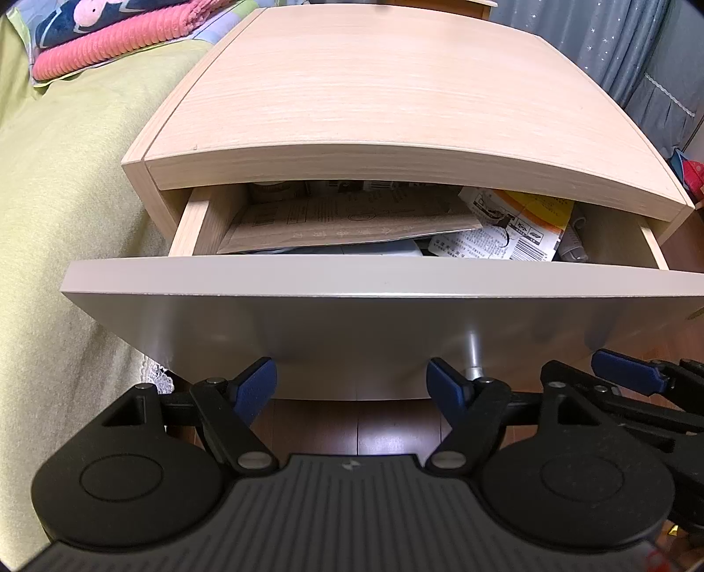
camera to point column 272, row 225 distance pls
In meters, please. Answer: 0.209 meters
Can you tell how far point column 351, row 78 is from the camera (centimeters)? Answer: 18.3 centimeters
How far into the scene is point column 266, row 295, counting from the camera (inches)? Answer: 3.7 inches
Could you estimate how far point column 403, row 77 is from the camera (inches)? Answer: 7.4 inches
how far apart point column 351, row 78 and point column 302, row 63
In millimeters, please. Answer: 47 millimeters
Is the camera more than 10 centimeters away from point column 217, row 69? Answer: Yes
